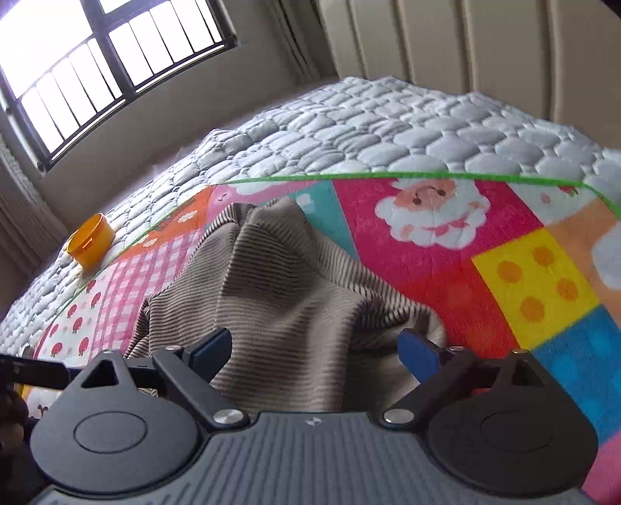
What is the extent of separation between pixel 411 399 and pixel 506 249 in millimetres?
223

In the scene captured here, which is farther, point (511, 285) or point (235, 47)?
point (235, 47)

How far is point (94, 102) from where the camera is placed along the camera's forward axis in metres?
1.063

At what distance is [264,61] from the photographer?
1.342 m

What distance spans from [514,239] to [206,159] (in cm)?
62.3

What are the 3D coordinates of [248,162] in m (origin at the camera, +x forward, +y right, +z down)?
(0.517, -0.123, -0.190)

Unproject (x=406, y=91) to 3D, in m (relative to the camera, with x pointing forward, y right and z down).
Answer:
(0.578, 0.220, -0.410)

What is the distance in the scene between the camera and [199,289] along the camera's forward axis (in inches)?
10.24

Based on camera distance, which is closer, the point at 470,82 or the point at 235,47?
the point at 470,82

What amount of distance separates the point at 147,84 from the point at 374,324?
1.717 m

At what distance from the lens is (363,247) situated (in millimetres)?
280

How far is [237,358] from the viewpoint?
18.9cm

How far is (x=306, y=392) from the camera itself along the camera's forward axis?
0.174m

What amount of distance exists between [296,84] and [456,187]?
5.092 feet

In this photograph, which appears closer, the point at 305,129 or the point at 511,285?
the point at 511,285

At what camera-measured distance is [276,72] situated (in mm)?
1404

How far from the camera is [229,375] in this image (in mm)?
183
